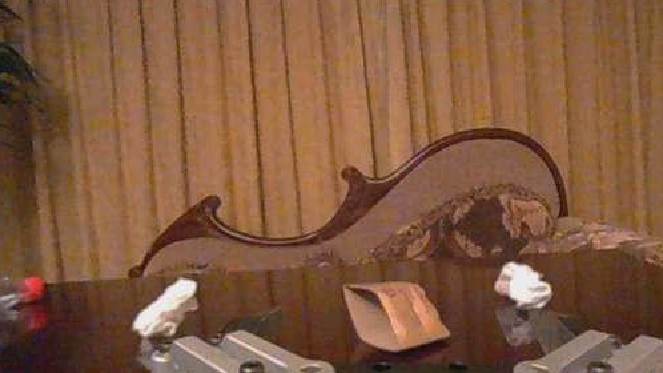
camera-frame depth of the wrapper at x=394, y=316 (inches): 17
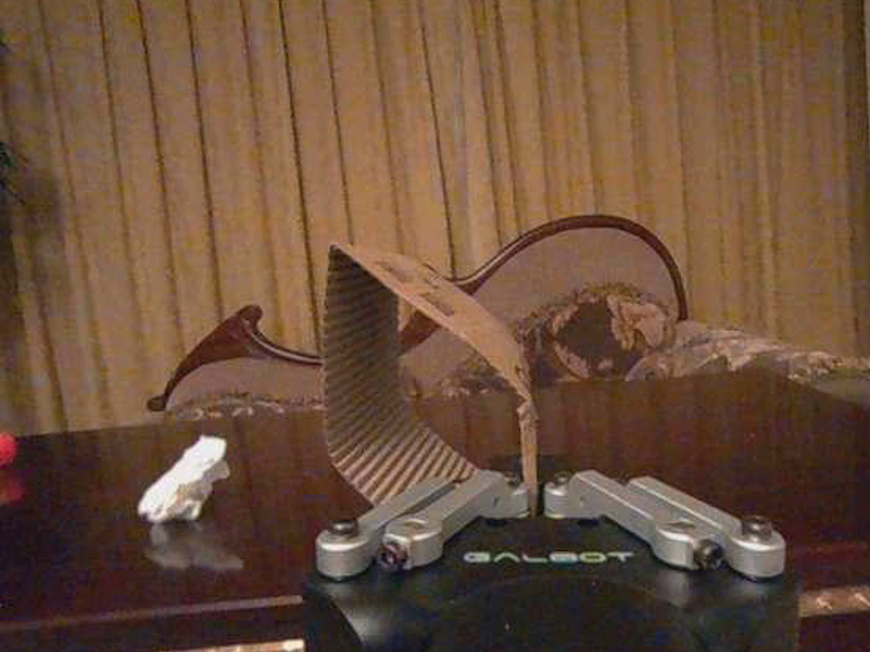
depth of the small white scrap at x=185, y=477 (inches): 17
